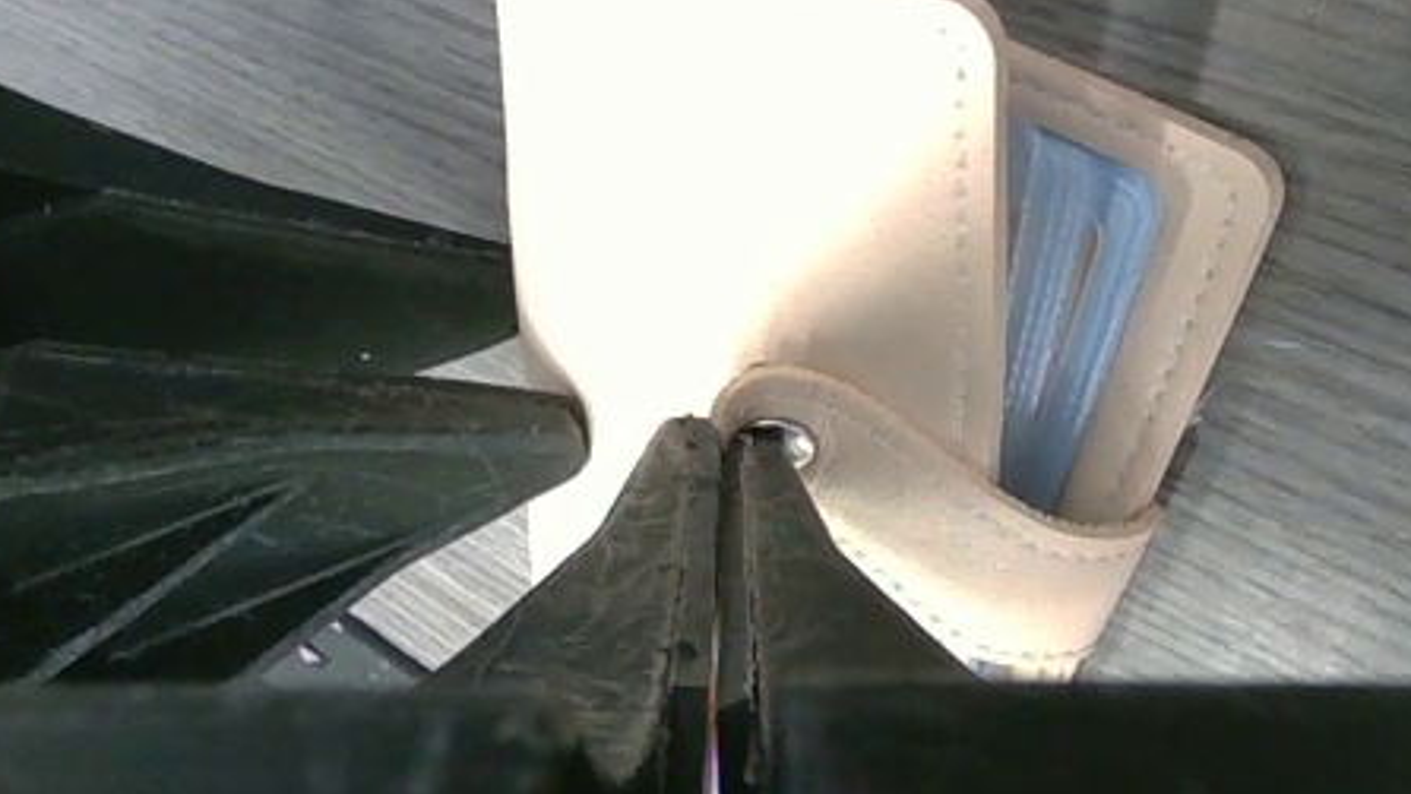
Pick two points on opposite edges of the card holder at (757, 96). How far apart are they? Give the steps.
True size ≈ 8.1 cm
Opposite edges: (511, 218), (1210, 370)
Apparent size = √((1210 - 511)² + (370 - 218)²) = 715 px
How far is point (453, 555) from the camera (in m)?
0.24
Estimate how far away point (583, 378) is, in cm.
17.3
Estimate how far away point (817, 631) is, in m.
0.09
